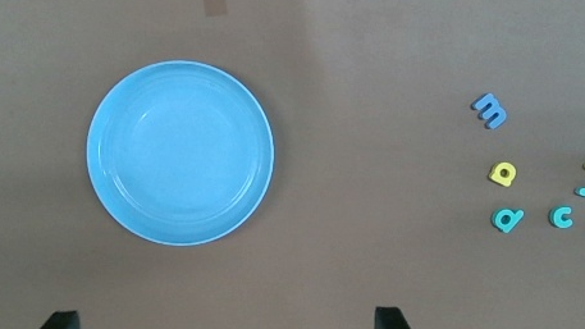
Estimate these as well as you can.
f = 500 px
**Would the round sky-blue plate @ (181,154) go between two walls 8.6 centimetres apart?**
no

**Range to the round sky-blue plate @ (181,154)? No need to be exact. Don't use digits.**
fifty-four centimetres

